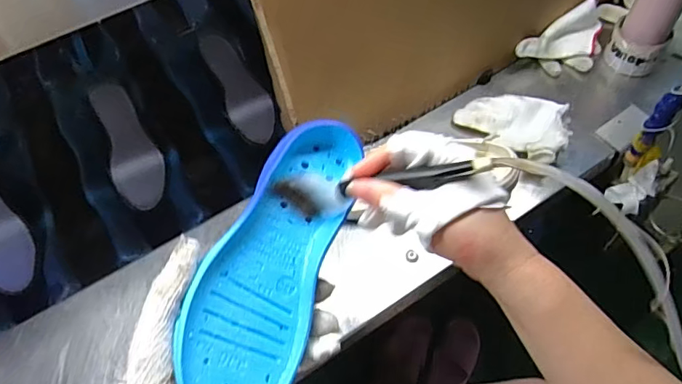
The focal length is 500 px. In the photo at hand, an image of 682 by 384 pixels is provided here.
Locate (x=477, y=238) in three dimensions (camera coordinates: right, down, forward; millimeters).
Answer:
(86, 29, 308)

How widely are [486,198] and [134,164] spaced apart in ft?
1.974

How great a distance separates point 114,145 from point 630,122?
0.769m

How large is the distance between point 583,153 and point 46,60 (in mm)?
932

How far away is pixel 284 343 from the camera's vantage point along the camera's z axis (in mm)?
355

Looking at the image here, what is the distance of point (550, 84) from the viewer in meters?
0.779

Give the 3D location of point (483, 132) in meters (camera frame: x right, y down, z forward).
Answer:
(0.209, -0.087, 0.711)

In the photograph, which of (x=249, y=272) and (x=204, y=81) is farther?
(x=204, y=81)

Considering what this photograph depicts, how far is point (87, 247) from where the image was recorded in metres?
0.847

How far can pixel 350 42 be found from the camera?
58.6cm

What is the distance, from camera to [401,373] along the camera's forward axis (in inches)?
47.85

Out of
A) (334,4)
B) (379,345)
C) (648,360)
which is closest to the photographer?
(648,360)

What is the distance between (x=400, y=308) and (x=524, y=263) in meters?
0.334

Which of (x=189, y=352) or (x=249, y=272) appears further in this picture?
(x=249, y=272)

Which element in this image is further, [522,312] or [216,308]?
[216,308]

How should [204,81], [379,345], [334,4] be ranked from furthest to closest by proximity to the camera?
1. [379,345]
2. [204,81]
3. [334,4]

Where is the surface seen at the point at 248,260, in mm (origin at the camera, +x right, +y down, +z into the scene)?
(-67, 49, 364)

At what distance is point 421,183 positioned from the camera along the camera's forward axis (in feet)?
1.082

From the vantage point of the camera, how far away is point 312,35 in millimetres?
541

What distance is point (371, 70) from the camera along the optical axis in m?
0.643

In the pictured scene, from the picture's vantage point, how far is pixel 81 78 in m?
0.916

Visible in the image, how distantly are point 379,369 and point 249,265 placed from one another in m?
0.935

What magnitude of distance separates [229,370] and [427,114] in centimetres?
52.5
